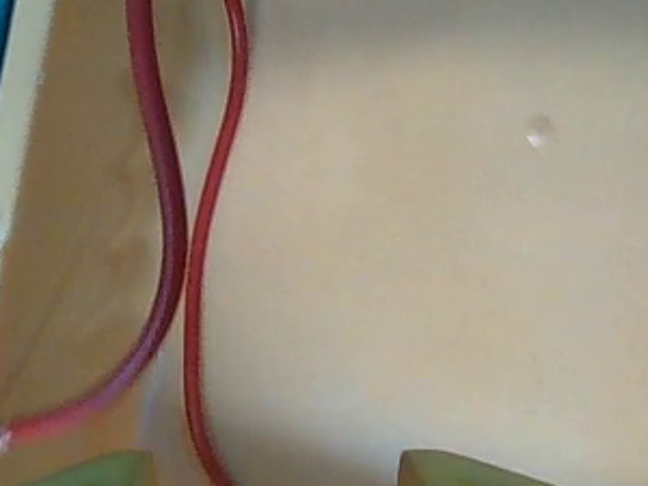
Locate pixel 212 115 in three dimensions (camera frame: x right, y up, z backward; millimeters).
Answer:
(-23, 26, -171)

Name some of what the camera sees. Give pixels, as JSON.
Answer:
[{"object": "red cable", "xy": [193, 191]}]

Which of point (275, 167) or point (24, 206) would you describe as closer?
point (24, 206)

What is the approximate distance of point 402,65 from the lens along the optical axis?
6.63 inches

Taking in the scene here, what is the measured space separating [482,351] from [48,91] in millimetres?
103

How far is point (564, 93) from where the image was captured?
16.8 cm

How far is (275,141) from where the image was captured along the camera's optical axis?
17.2cm

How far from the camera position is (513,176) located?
17.1 cm

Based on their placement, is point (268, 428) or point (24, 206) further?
point (268, 428)

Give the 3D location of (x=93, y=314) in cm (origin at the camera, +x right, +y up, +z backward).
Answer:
(-4.2, -1.3, -15.1)

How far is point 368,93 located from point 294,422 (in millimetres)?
70

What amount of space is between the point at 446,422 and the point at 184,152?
7.7 cm

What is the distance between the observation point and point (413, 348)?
0.580 ft

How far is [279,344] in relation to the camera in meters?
0.178

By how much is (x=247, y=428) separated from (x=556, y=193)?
8.0cm

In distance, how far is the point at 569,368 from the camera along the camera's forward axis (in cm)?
17.6

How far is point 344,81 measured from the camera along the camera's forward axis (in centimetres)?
16.9
